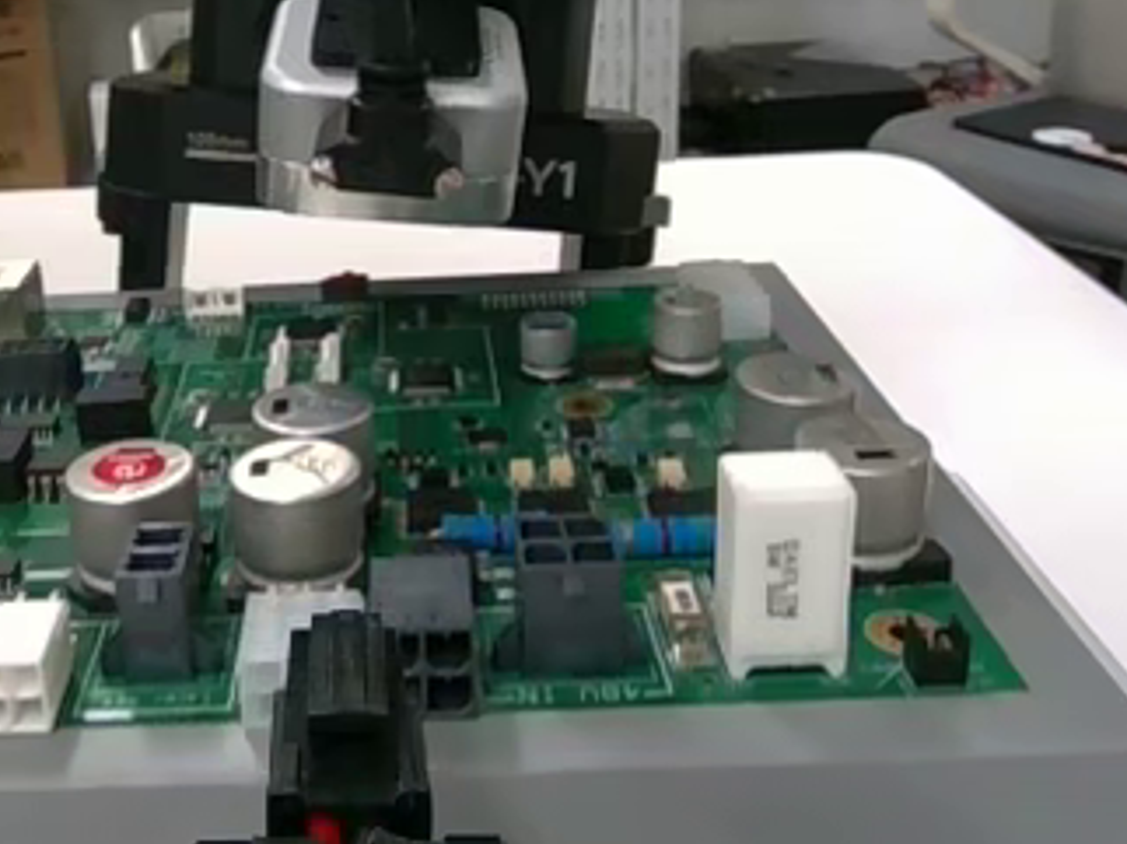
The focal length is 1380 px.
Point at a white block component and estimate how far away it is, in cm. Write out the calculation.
Position in the image: (782, 541)
Endpoints: (781, 668), (788, 455)
Size in the image = √((788 - 781)² + (668 - 455)²) = 213 px
Real size ≈ 2.5 cm
Distance from the camera = focal length · real size / size in the image = 1380 · 2.5 / 213 = 16.2 cm
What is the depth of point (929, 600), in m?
0.18
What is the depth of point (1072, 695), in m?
0.16
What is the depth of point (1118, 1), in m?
1.94
